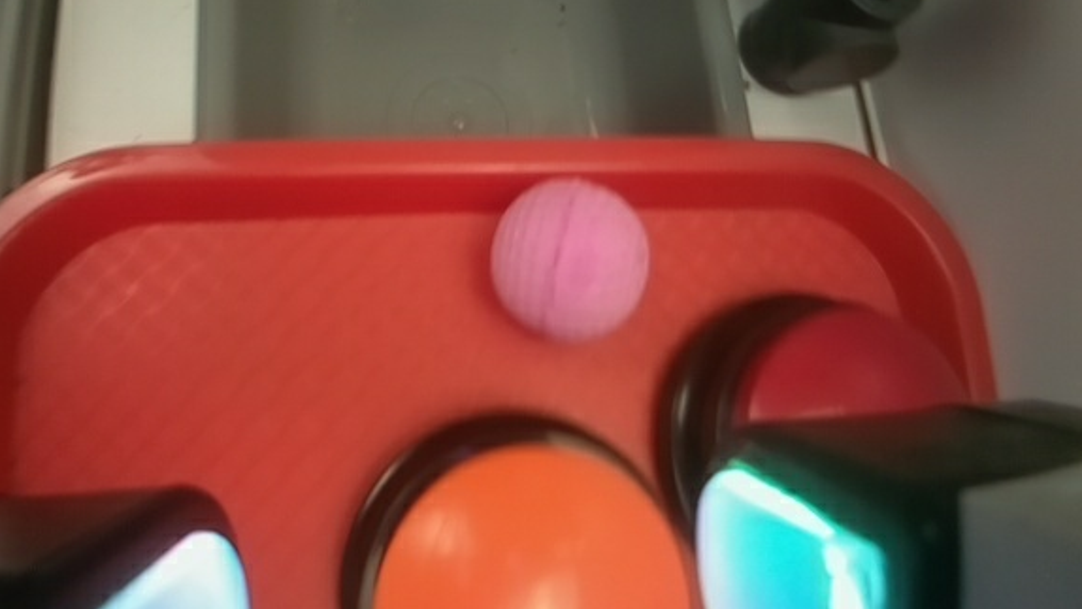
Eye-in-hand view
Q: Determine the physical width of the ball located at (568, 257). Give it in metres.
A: Roughly 0.038m
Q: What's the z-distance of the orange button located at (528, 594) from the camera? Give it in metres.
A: Roughly 0.129m
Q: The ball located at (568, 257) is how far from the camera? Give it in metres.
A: Roughly 0.143m
